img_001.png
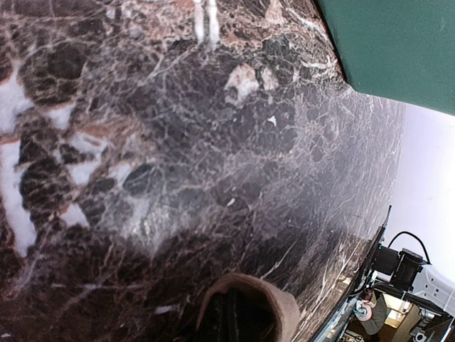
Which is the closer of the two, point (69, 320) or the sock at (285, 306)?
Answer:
point (69, 320)
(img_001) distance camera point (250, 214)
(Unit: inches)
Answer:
3.8in
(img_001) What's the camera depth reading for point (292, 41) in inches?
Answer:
3.6in
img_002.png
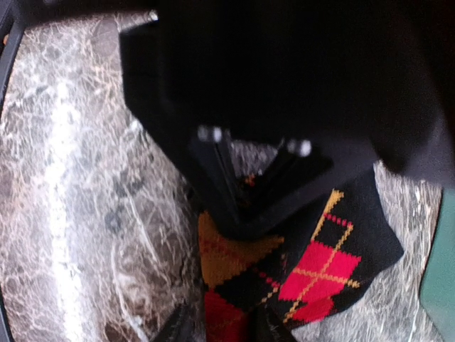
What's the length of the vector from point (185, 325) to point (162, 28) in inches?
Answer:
3.2in
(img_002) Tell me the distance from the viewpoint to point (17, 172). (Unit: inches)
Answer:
3.0in
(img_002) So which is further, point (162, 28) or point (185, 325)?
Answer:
point (185, 325)
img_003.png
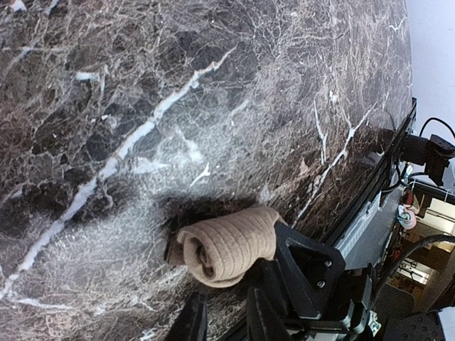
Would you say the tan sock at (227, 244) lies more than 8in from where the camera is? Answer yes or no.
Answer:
no
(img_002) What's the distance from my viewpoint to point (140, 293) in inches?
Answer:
3.7in
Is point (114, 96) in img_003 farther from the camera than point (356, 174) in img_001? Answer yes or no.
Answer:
no
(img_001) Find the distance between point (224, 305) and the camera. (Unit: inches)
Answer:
3.0in
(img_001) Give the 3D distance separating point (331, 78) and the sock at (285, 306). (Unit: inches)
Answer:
4.7in
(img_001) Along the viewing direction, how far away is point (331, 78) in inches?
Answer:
4.9in
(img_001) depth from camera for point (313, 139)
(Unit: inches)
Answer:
4.8in
